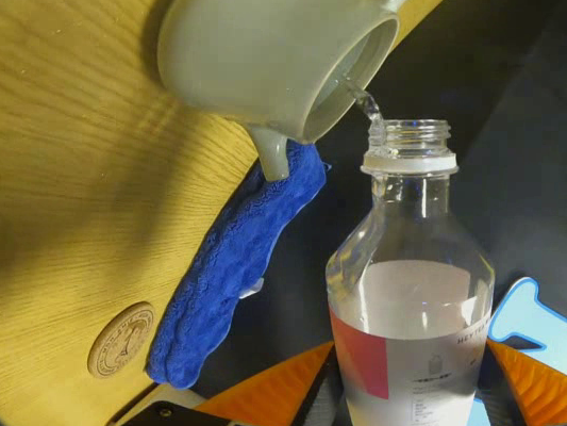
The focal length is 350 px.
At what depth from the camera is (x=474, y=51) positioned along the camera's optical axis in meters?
0.392

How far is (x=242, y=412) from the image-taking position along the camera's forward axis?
0.088m

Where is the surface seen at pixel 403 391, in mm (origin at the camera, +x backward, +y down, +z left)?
(-90, 66, -33)

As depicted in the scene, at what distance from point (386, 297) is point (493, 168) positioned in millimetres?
398

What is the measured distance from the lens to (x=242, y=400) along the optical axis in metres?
0.096

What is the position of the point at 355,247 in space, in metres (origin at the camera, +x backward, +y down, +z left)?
(-0.103, 0.012, -0.022)

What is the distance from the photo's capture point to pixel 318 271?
0.443m

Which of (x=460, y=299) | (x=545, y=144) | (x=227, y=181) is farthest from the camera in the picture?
(x=545, y=144)

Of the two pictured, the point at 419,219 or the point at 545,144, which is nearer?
the point at 419,219

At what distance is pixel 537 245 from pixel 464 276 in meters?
0.410

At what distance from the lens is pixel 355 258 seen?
0.100 metres

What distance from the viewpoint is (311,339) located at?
44.3 cm

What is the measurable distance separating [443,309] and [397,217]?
3.4 cm

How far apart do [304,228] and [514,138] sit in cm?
32.7

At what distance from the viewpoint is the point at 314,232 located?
0.445 m

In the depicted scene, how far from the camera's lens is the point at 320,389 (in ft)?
0.337

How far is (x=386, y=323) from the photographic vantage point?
87 mm

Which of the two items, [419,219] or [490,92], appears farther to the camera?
[490,92]

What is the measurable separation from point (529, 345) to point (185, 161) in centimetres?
52.6

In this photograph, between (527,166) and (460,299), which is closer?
(460,299)

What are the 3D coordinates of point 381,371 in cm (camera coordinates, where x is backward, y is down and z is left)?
(-9.2, 5.6, -2.6)

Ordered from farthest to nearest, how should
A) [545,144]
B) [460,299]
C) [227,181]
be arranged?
[545,144] → [227,181] → [460,299]

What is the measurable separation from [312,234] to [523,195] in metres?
0.300
